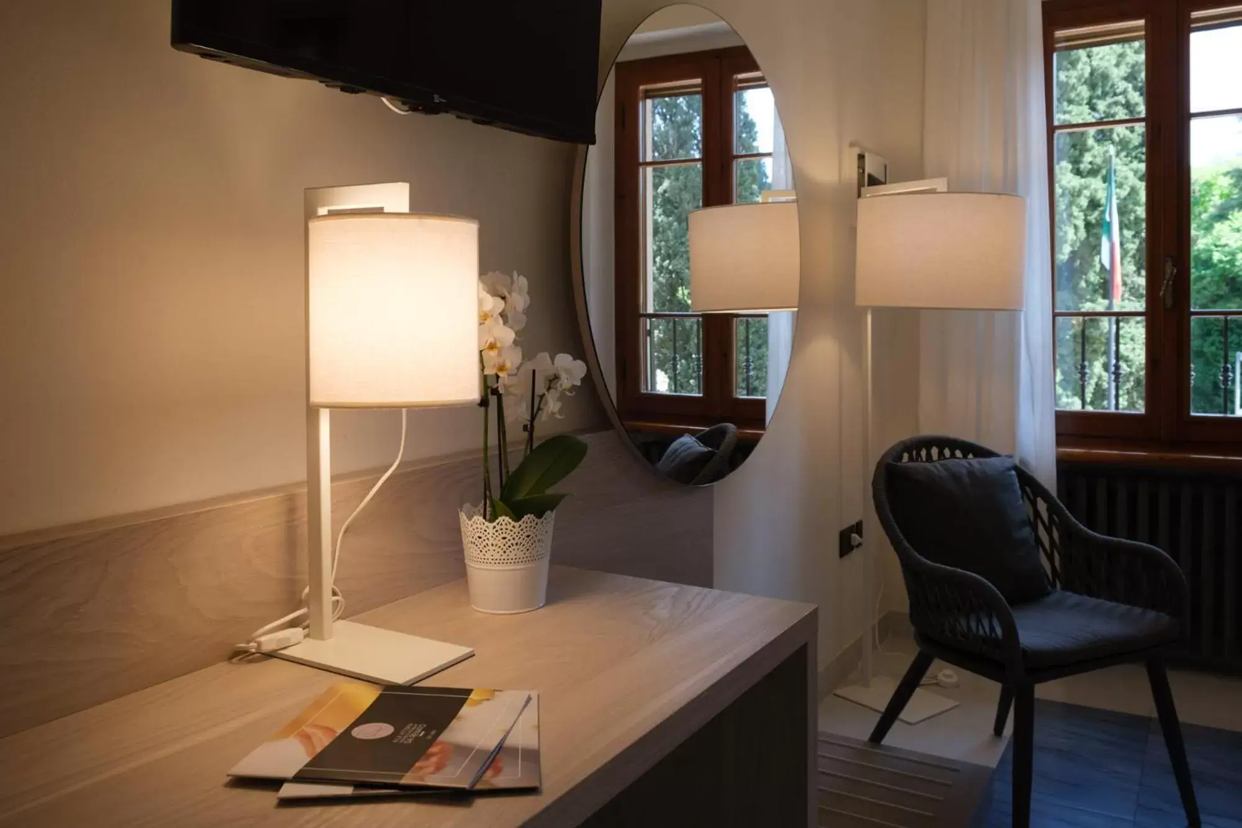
### Tell me by how much the spot at 1087,439 is farther from the camera than the spot at 651,27. Report lengths in metres. No need to be exact. Number only.
1.6

### Tell me by how much the window glass at 1090,220 is farther from the camera than the chair cushion at 970,521. Report lengths in metres. No need to be exact. Number only.
0.9

### Tell me by how much the spot at 1067,394 is farther from the camera than the spot at 326,317. Report lengths in metres. No need to be exact. Number only.
2.4

### Estimate the distance that separates the window glass at 1090,220 and the chair cushion at 970,521. Report lengths in metres. No need to be exact. Number only.
1.3

